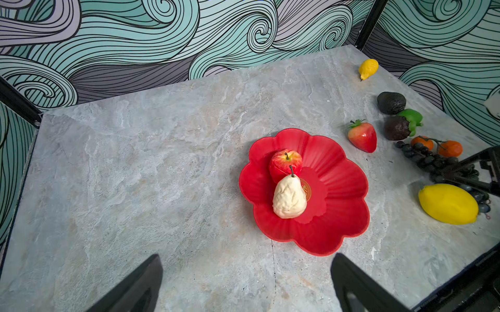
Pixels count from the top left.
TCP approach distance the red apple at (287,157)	26 cm
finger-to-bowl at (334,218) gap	31 cm
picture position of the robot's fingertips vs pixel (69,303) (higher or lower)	higher
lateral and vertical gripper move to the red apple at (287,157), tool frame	right: 9 cm, down: 7 cm
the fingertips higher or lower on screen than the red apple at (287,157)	lower
